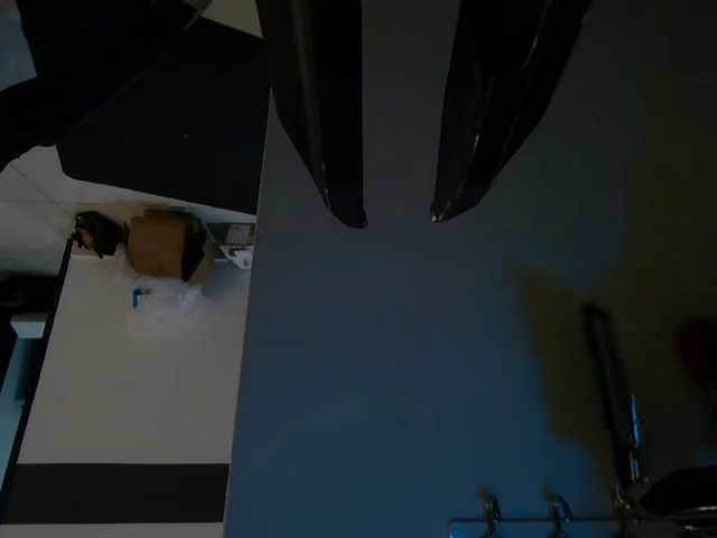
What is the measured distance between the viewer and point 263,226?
0.360 m

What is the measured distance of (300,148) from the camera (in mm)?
85

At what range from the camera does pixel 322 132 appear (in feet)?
0.255

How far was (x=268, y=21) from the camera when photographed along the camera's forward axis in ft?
0.229

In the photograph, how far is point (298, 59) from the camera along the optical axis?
0.223 feet

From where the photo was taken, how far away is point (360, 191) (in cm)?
9.7

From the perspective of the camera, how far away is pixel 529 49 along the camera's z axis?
0.067 m

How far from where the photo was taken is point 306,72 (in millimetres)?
69
